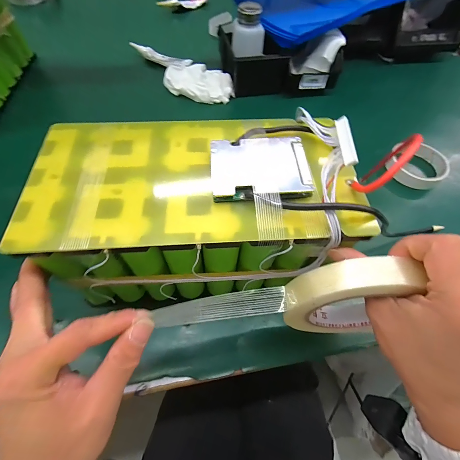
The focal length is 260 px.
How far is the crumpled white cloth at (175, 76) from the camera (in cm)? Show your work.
Edges: (128, 43), (230, 75)
Real size: about 22.0 cm
Size in the image = sqrt((230 - 128)^2 + (75 - 43)^2) = 107 px
Depth = focal length * real size / size in the image = 260 * 22.0 / 107 = 53.5 cm
